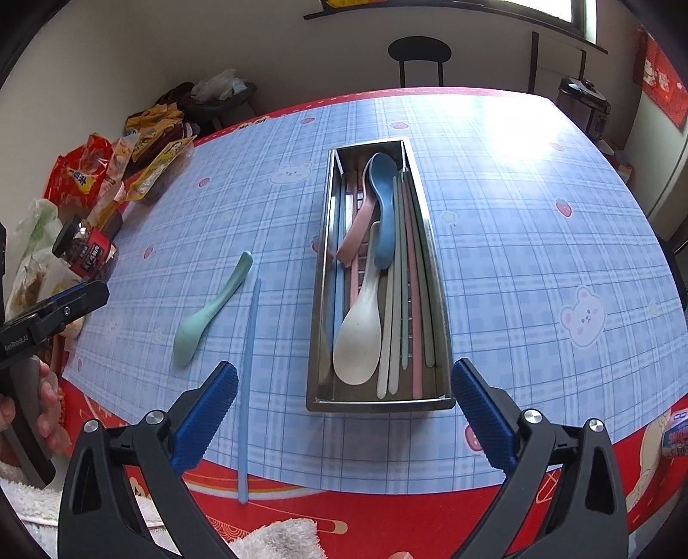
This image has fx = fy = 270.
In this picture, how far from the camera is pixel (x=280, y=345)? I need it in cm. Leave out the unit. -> 23.2
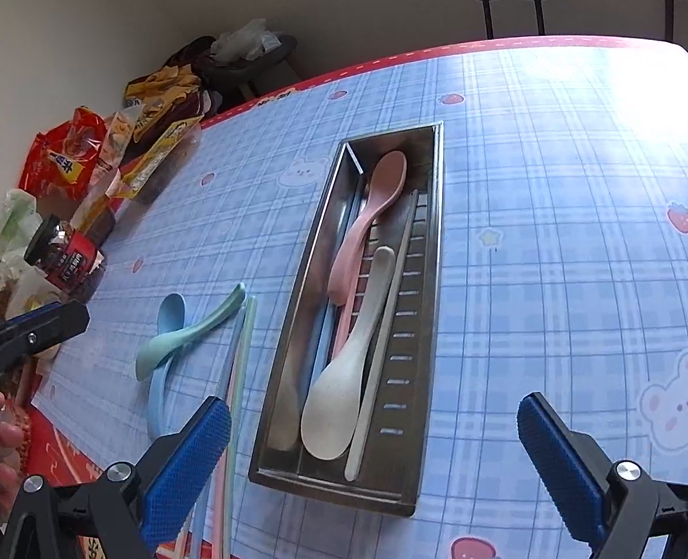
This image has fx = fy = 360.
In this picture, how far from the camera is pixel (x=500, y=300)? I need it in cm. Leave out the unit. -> 21.4
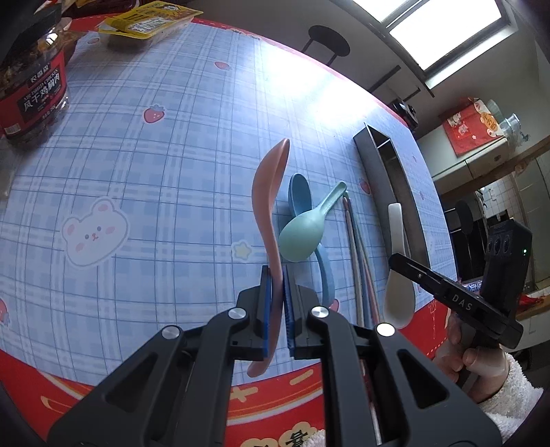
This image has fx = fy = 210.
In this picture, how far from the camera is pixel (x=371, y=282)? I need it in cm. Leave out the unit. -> 25.5
